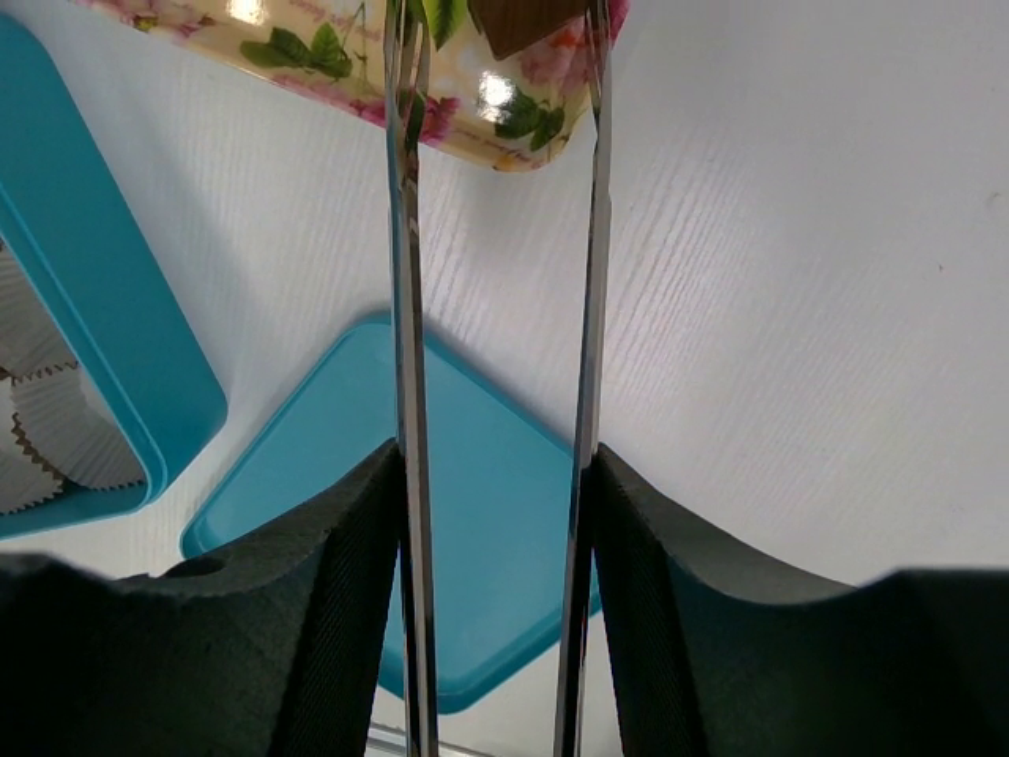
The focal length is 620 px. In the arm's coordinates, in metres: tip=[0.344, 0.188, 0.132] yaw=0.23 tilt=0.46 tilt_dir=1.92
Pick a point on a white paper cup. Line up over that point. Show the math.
White paper cup: at (65, 417)
Where the gripper would land: (517, 309)
Gap right in the image ≈ -0.190 m
Gap up in the image ≈ -0.046 m
Image right, in the arm's axes = (cos(yaw), sin(yaw)) = (cos(0.23), sin(0.23)) = (0.974, 0.228)
Image up, in the arm's axes = (-sin(yaw), cos(yaw)) = (-0.228, 0.974)
Move = gap right * image right + gap up * image up = -0.190 * (0.974, 0.228) + (-0.046) * (-0.228, 0.974) = (-0.175, -0.088) m
Goal = tip + move = (0.344, 0.188) + (-0.175, -0.088) = (0.169, 0.100) m
Distance to move = sqrt((-0.175)^2 + (-0.088)^2) = 0.196 m
Lined up already (within 0.02 m)? 0.196 >= 0.02, so no
